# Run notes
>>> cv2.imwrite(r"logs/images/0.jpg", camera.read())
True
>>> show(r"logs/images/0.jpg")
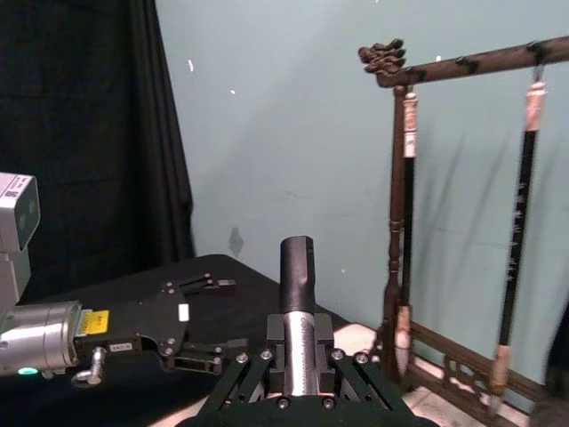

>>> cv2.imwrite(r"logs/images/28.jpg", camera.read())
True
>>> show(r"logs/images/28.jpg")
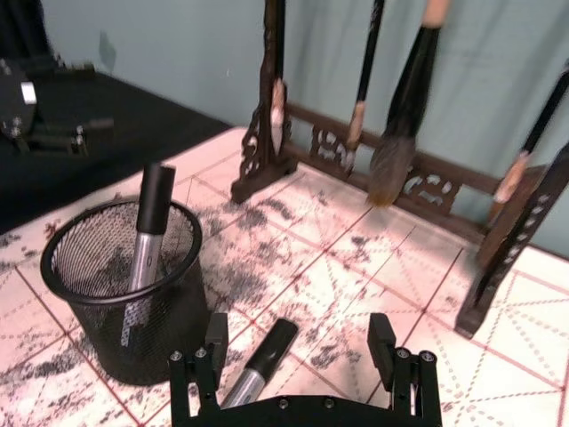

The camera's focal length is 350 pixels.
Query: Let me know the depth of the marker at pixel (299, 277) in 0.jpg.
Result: ~17 cm
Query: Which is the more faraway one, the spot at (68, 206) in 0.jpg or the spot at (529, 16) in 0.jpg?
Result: the spot at (68, 206) in 0.jpg
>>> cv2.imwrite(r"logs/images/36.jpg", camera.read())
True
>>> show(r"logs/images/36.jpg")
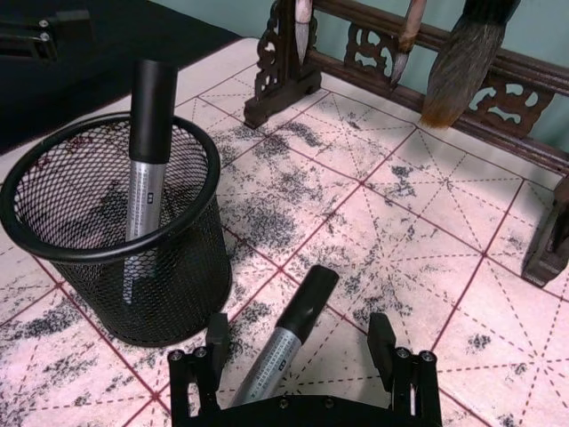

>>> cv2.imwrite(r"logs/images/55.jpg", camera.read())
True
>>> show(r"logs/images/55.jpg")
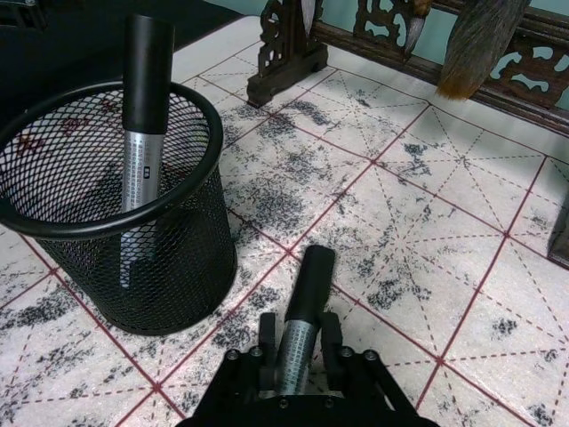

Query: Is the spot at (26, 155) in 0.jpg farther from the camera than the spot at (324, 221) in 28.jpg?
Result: yes
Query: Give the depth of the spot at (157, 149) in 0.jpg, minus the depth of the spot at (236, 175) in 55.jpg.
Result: 60 cm
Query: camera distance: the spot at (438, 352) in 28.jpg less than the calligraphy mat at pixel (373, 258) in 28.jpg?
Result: yes
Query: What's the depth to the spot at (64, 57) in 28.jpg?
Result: ~78 cm
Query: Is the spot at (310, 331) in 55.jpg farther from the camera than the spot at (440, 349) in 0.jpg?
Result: no
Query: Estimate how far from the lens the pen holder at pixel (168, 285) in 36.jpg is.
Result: ~16 cm
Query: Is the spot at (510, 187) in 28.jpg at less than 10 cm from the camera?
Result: no
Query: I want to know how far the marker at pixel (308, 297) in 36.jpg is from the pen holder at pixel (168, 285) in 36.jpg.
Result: ~8 cm
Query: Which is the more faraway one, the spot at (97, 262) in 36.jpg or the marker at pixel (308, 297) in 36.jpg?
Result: the marker at pixel (308, 297) in 36.jpg
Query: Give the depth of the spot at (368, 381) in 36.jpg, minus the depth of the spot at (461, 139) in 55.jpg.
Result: -9 cm
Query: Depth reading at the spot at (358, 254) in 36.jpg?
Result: ~24 cm
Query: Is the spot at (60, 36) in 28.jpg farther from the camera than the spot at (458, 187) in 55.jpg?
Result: yes
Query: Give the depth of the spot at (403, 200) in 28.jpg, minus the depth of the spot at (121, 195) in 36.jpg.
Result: 6 cm
